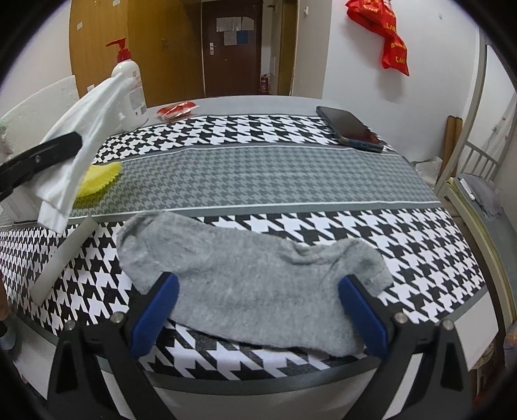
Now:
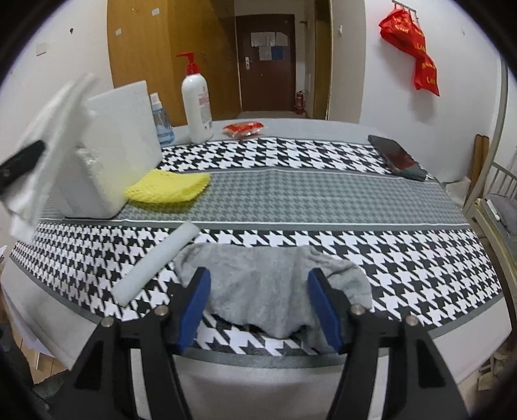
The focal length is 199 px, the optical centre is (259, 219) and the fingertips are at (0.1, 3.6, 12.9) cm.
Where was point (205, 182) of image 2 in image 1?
[115, 171]
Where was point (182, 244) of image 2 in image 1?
[81, 239]
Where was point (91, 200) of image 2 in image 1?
[26, 204]
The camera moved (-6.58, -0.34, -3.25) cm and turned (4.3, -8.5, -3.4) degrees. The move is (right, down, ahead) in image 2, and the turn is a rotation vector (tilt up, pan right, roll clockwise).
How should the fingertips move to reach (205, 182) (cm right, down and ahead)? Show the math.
In image 1: (115, 171)
Lens distortion: too large to triangulate
Depth by eye ≈ 23.6 cm
Right of the camera ≈ -6.7 cm
Down from the camera ≈ -4.6 cm
Offset = (right, down, depth) - fingertips = (-6.7, -4.6, 23.6) - (0.1, 3.6, 12.9) = (-6.8, -8.2, 10.7) cm
Between the fingers? no
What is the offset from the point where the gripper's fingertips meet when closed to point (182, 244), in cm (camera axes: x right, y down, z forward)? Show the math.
In image 1: (81, 239)
Lens distortion: too large to triangulate
Depth by eye ≈ 17.2 cm
Right of the camera ≈ -7.1 cm
Down from the camera ≈ 2.2 cm
Offset = (right, down, depth) - fingertips = (-7.1, 2.2, 17.2) - (0.1, 3.6, 12.9) = (-7.2, -1.4, 4.3) cm
Between the fingers? no
